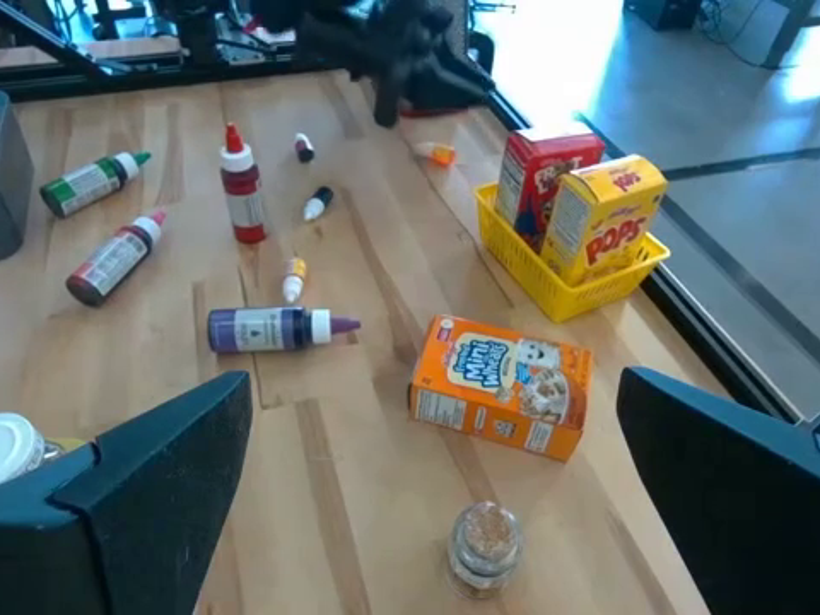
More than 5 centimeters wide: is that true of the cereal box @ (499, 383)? yes
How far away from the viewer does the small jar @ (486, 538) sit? 30.2 centimeters from the camera.
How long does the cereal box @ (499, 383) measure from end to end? 11.9 centimeters.
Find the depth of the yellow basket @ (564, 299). Estimated at 45.9 centimeters.
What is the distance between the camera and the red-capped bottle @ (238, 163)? The red-capped bottle @ (238, 163) sits about 48.9 centimeters away.
